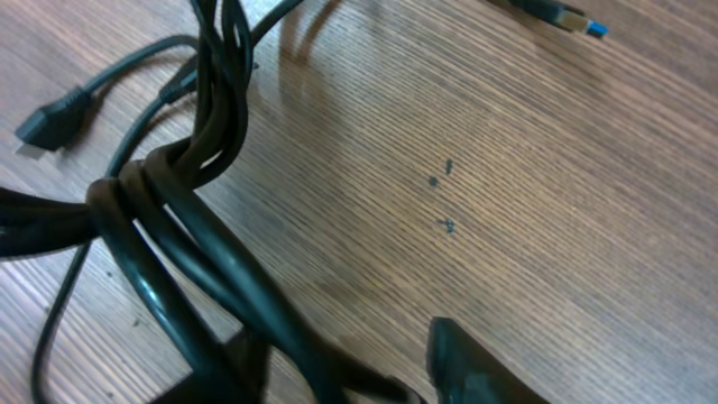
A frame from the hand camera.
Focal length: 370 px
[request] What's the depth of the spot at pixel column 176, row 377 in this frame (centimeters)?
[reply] Roughly 20.7 cm from the viewpoint.
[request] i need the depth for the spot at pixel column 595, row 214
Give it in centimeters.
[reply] Its depth is about 15.7 cm.
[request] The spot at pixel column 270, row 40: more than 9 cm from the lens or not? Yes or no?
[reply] yes
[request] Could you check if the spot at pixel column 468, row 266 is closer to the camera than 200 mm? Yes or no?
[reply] yes
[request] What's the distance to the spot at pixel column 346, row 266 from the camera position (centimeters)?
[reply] Roughly 18.3 cm from the viewpoint.
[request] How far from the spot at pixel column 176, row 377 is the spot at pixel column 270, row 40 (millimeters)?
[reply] I get 195 mm.
